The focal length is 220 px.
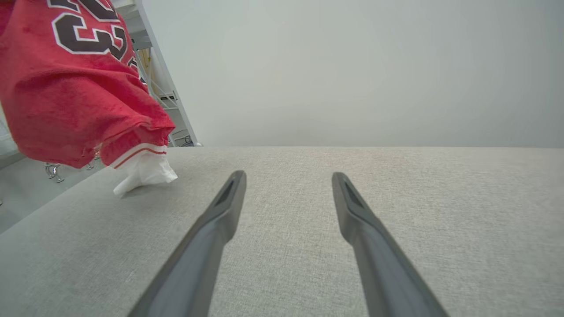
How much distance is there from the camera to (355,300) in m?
0.176

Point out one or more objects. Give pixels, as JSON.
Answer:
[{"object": "white sleeve", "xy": [142, 172]}]

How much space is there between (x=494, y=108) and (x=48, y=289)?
85.6 centimetres

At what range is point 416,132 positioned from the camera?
0.568 meters

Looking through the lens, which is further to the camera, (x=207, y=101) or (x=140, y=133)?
(x=207, y=101)

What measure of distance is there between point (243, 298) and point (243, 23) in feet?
2.043

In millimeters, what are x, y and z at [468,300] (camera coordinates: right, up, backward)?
(146, -112, -159)

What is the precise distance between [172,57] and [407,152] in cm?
74.6

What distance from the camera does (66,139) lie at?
243 mm

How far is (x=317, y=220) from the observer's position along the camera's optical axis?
254 millimetres

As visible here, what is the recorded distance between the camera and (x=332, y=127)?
25.36 inches

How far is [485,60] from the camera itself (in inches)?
17.37

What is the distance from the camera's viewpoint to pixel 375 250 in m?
0.068

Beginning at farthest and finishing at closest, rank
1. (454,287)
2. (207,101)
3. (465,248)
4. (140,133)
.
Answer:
(207,101)
(140,133)
(465,248)
(454,287)

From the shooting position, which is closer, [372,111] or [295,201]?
[295,201]

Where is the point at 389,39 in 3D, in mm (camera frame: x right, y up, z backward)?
(247, 267, -483)

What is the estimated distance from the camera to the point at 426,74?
49.3 centimetres

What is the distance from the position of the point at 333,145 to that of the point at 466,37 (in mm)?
393
